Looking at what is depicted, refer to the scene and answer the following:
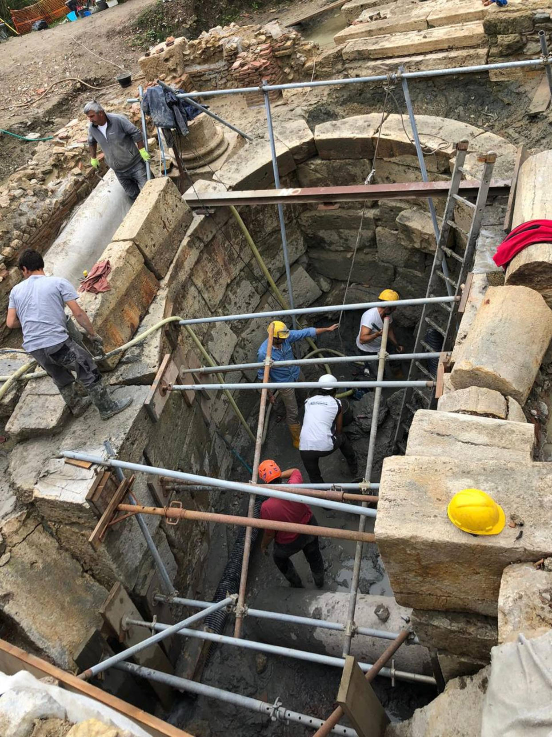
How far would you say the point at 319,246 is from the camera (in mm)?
7887

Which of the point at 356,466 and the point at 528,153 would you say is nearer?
the point at 528,153

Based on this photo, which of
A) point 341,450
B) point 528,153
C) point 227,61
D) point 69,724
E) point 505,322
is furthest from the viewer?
point 227,61

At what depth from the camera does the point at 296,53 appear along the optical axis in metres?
8.34

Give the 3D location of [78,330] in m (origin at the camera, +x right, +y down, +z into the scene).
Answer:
(-1.63, -0.32, 4.56)

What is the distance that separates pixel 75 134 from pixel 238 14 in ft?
22.7

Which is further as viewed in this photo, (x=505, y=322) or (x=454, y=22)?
(x=454, y=22)

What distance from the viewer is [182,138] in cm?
691

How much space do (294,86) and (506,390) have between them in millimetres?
3541

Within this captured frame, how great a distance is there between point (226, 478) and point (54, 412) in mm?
2399

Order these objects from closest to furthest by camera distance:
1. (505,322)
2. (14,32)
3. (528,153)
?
(505,322) → (528,153) → (14,32)

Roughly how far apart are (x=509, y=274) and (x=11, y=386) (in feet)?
13.4

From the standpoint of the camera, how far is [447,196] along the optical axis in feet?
16.4

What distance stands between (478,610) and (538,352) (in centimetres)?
174

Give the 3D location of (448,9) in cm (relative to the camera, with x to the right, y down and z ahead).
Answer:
(232, -482, 740)

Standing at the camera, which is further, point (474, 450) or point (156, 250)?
point (156, 250)

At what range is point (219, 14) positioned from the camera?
44.3 ft

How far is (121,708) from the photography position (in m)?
2.95

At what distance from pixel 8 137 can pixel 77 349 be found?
834 centimetres

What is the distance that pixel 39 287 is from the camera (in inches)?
159

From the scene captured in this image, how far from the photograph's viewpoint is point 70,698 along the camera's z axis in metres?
2.61

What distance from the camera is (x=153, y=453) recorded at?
4.72 meters

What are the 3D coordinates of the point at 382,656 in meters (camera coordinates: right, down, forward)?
(0.69, 1.87, 3.58)
